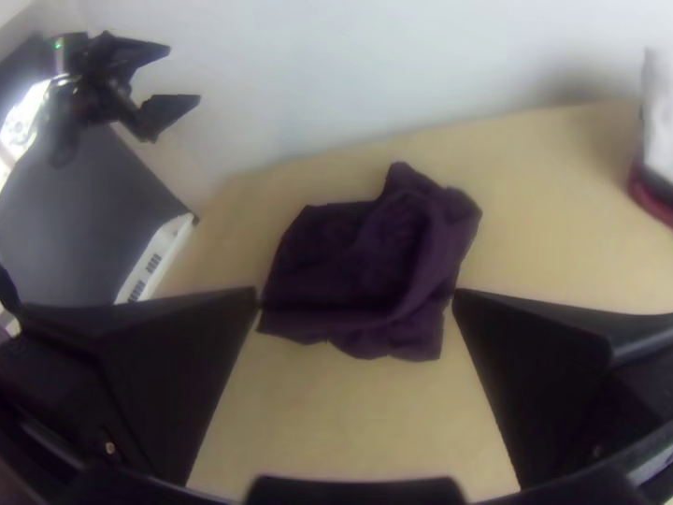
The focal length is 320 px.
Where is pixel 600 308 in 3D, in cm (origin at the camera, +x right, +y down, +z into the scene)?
(23.3, 5.9, 21.3)

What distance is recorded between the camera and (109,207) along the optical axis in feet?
4.48

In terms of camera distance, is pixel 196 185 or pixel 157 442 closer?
pixel 157 442

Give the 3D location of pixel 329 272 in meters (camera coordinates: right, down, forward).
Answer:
(-0.008, 0.024, 0.380)

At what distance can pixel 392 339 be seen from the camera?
0.29m

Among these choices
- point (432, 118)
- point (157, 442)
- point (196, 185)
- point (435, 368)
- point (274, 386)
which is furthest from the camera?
point (196, 185)

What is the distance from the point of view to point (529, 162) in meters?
0.35

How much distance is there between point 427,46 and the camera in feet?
1.61

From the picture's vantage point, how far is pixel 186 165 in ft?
4.18

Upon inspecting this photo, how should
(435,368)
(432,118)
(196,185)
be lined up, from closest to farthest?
(435,368), (432,118), (196,185)

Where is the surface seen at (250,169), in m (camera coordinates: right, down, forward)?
(-0.304, -0.284, 1.076)

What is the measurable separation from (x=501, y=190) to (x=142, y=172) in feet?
5.73

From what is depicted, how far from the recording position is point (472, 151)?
1.404 ft

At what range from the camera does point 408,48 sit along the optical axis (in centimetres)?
50.8

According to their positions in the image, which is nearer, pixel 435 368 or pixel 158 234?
pixel 435 368

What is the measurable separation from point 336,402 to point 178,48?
93.9 cm

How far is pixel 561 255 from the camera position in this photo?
10.46 inches

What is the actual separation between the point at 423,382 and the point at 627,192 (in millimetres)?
304

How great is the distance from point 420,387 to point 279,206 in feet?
1.56

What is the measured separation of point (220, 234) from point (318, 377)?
19.60 inches

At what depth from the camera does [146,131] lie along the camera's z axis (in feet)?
0.96

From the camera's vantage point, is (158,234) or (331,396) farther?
(158,234)

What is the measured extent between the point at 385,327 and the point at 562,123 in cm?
37.7
